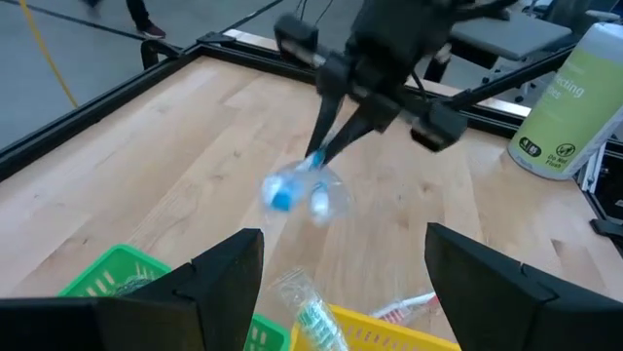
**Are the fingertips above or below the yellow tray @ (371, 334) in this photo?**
In the photo, the fingertips are above the yellow tray @ (371, 334).

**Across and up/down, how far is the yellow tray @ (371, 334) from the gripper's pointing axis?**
Shift 0.03 m to the right and 0.13 m down.

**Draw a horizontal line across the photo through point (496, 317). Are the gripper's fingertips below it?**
No.

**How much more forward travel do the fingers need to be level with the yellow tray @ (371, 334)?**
0.08 m from the fingertips.

